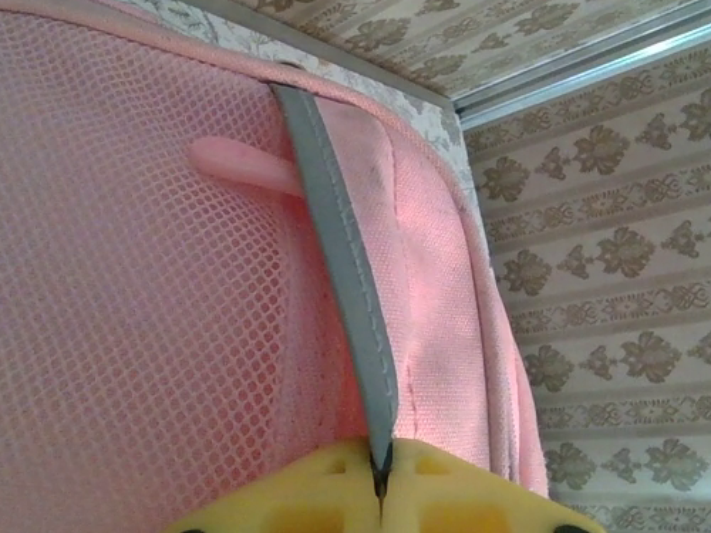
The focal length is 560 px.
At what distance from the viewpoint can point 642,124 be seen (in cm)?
70.6

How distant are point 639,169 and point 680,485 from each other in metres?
0.414

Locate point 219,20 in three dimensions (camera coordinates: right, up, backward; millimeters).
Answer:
(-101, 183, -412)

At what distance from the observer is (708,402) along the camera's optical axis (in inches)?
26.78

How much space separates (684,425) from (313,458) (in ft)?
2.522

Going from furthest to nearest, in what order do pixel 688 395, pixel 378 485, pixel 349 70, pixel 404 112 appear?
1. pixel 688 395
2. pixel 404 112
3. pixel 349 70
4. pixel 378 485

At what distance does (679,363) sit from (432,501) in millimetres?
751

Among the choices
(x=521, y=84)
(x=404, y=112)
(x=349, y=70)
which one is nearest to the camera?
(x=349, y=70)

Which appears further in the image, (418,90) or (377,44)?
(418,90)

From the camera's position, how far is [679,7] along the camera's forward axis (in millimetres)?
644

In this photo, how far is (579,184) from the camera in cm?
75.4

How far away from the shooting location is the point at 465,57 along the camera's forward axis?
0.677 metres

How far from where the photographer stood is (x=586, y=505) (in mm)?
769

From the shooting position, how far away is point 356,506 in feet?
0.226

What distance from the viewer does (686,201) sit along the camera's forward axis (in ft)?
2.239

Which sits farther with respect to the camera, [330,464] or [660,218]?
[660,218]

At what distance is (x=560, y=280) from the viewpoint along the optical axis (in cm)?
77.6

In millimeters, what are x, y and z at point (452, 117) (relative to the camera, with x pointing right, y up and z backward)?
(132, 203, -749)

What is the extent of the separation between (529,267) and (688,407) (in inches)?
10.64

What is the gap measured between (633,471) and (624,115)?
0.475 metres

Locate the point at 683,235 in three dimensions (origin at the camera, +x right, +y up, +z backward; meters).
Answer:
(0.415, 0.040, -0.687)

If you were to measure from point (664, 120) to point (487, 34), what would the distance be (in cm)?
26.5

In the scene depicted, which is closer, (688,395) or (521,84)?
(688,395)
